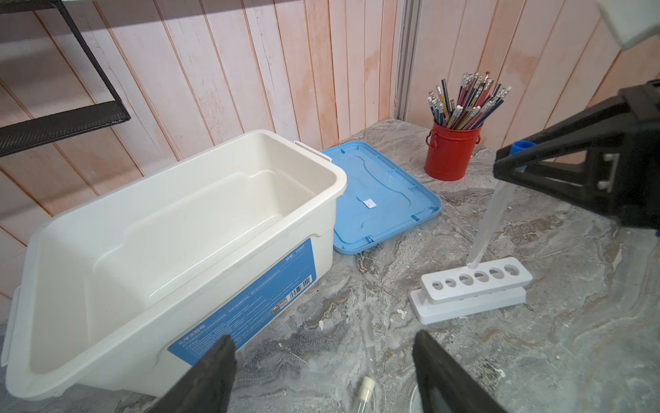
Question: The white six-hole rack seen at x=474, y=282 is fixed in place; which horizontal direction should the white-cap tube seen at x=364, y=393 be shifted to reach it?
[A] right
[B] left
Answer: A

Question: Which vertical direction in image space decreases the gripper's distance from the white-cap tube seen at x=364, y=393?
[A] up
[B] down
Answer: B

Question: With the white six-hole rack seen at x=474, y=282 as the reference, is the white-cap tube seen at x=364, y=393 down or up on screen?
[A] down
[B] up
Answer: A

